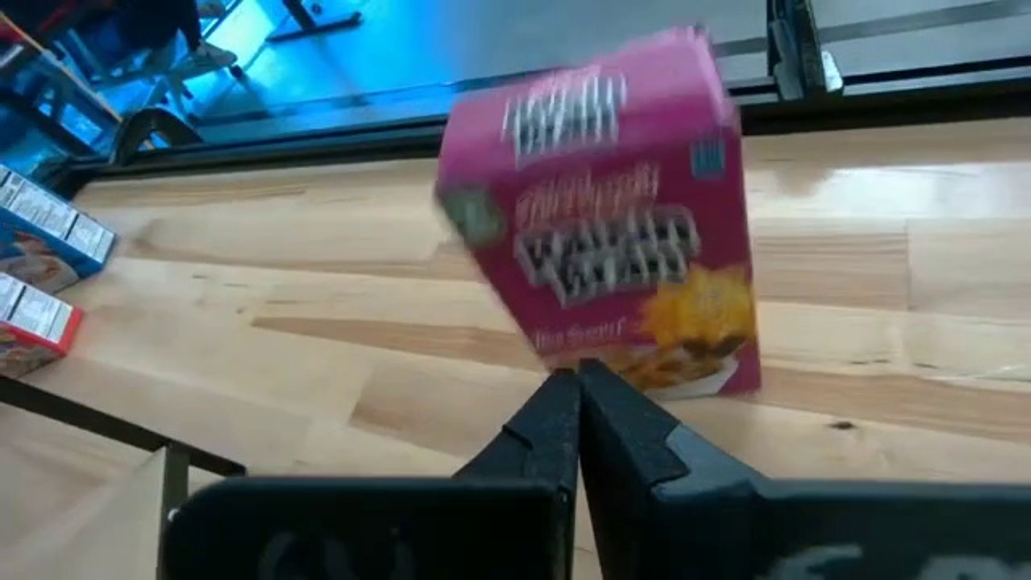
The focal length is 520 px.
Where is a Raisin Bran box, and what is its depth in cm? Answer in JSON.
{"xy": [592, 179], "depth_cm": 11.8}
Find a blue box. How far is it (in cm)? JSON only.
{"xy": [55, 242], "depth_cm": 41.8}
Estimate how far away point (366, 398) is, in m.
0.262
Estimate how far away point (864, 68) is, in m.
0.237
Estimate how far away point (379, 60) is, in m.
2.608
